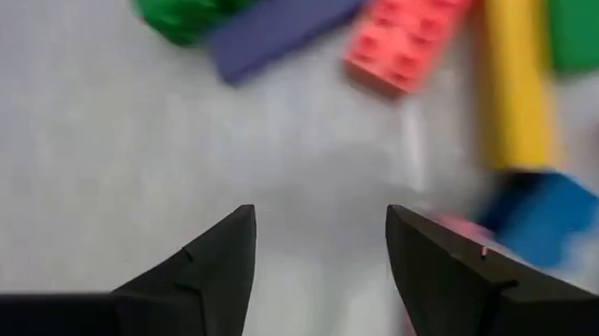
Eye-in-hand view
**Question:** how about the spot at (238, 51), is it farther than 25 centimetres from the camera
True or false?
**Answer:** false

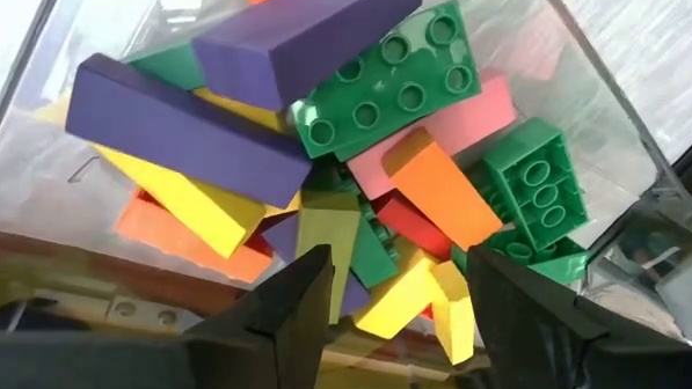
**Question:** how about the spot at (515, 19), is it farther than 9 centimetres from the camera
True or false?
**Answer:** true

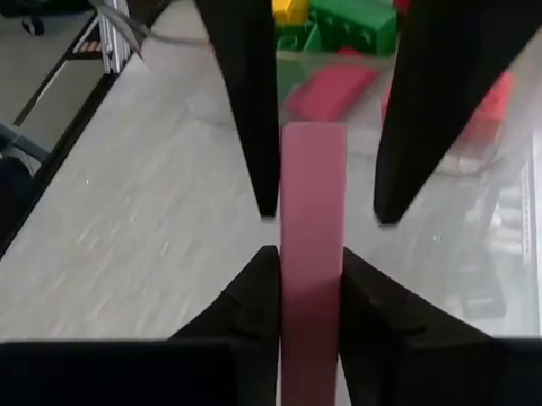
**Question:** how about the spot at (356, 247), is it farther than 30 centimetres from the camera
True or false?
**Answer:** false

